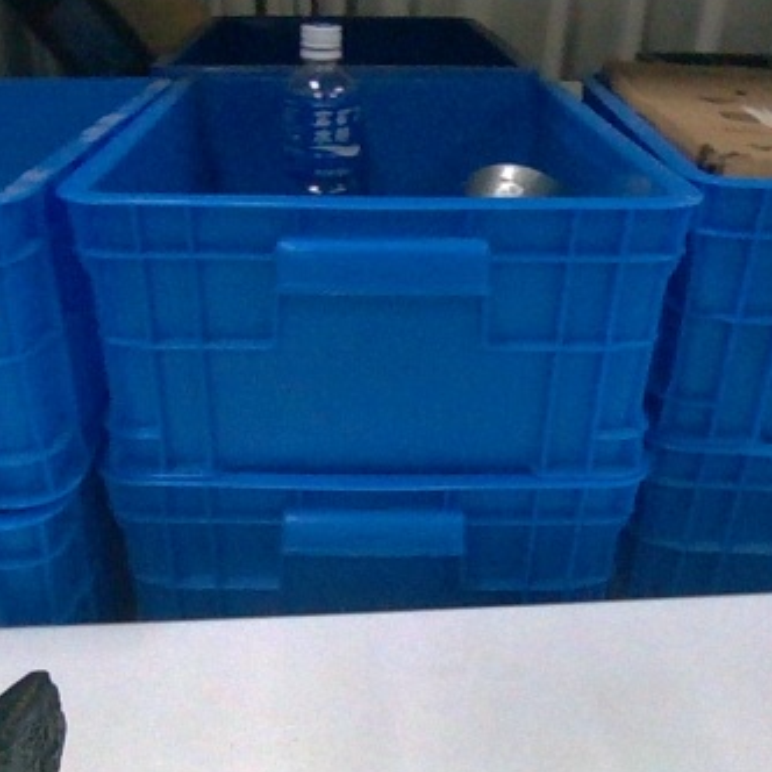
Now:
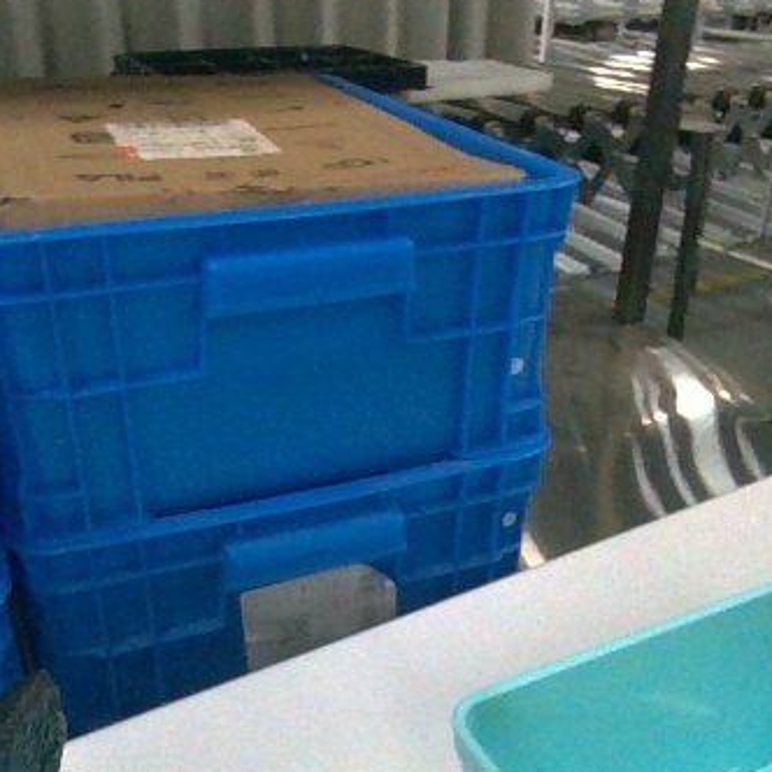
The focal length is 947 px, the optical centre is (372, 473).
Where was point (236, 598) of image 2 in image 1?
out of view
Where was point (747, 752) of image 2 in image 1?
out of view
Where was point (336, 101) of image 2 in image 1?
out of view
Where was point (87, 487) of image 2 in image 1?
[722, 401]
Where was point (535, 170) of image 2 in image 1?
out of view
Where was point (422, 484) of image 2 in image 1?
out of view
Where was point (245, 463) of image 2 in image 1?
out of view
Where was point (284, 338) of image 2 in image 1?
out of view
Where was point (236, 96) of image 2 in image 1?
out of view
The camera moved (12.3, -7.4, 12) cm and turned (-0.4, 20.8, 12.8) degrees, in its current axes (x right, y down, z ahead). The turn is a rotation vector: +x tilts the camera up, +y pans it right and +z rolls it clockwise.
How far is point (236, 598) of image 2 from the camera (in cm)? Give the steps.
In image 1: out of view, so can't triangulate
Depth ~ 53.3 cm
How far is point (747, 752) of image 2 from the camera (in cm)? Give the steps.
In image 1: out of view, so can't triangulate
Depth ~ 39.5 cm
